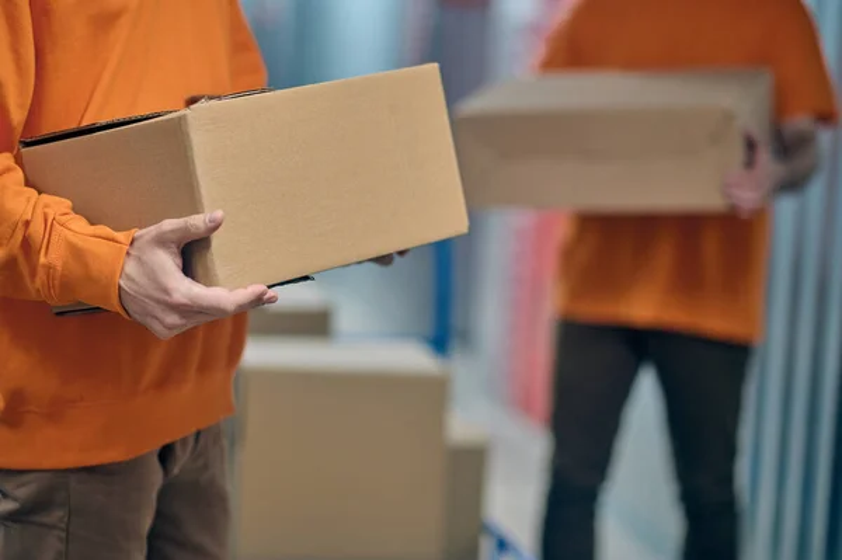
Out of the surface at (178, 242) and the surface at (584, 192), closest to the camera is the surface at (178, 242).
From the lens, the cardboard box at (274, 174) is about 1.55 m away.
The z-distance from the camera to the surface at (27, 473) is 1.55 m.
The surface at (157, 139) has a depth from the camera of 1.48 m.
